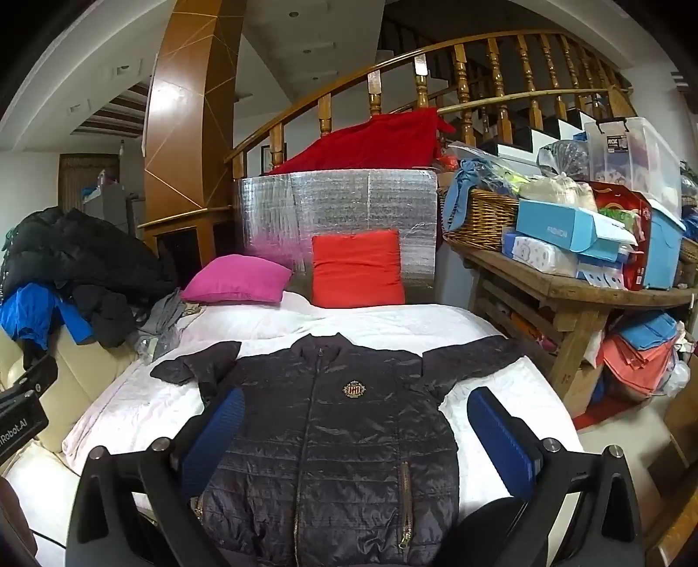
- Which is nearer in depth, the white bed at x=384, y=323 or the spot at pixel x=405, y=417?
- The spot at pixel x=405, y=417
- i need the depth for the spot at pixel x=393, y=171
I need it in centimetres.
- Roughly 109.7 cm
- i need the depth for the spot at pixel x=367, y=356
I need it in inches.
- Roughly 26.6 in
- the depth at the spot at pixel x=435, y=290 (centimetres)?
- Roughly 132.9 cm
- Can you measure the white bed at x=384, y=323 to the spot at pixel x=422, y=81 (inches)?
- Roughly 48.6 in
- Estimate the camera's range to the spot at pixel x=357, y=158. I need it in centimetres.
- Roughly 110.6 cm
